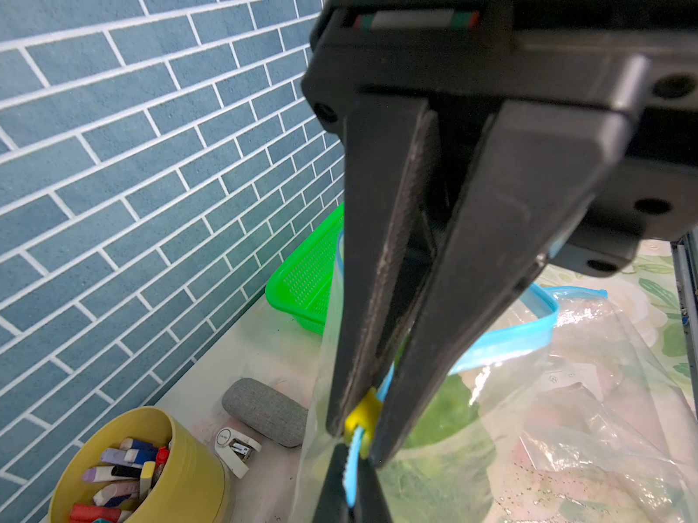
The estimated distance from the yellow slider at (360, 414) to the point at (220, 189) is 55.5 cm.
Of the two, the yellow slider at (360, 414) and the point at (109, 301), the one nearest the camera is the yellow slider at (360, 414).
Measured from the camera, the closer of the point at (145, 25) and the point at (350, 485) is the point at (350, 485).
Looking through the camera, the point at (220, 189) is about 55.3 cm away.
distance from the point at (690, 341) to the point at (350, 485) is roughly 59.4 cm
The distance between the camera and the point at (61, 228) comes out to 37.8 cm.
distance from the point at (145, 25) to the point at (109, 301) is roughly 36.1 cm
